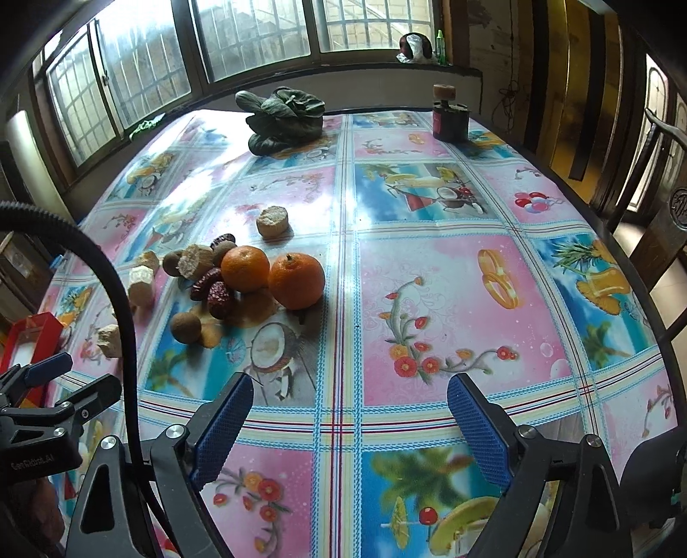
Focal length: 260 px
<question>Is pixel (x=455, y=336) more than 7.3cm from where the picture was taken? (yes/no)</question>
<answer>yes</answer>
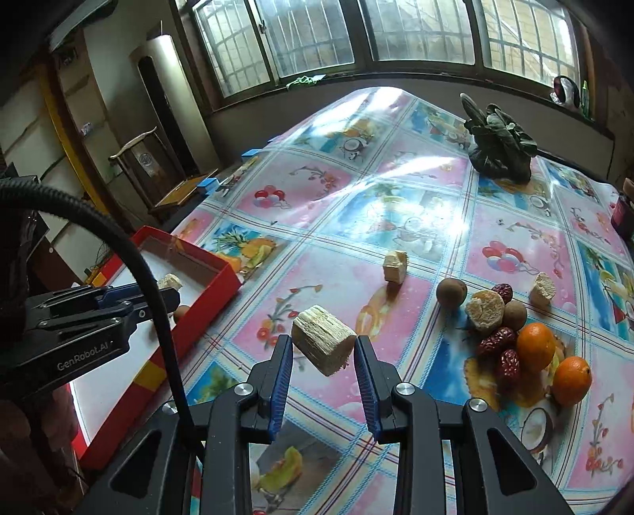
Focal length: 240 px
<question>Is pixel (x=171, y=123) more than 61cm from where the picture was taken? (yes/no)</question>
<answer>yes</answer>
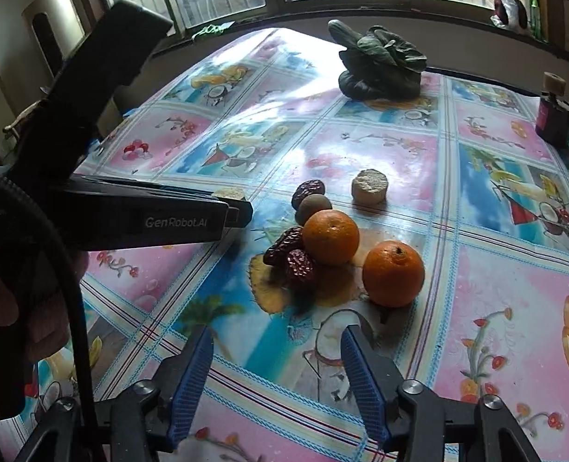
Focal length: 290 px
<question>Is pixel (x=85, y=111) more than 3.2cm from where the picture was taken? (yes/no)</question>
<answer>yes</answer>
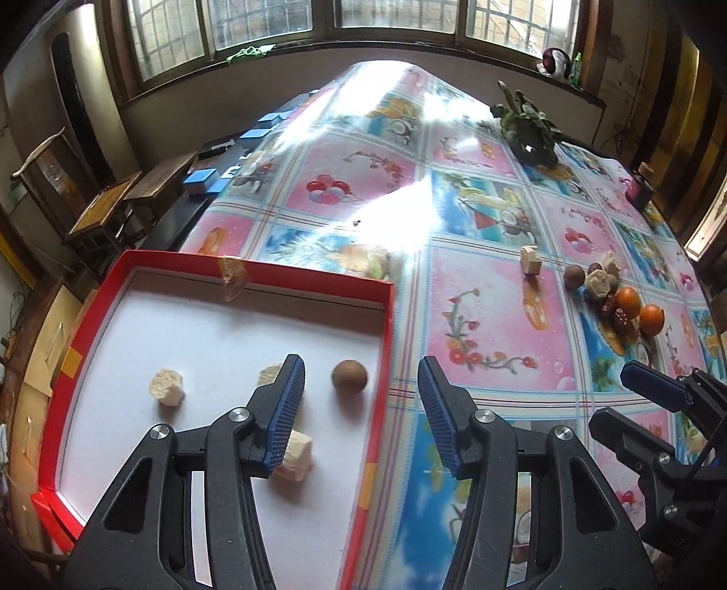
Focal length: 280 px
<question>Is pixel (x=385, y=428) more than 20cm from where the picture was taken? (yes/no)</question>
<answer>no</answer>
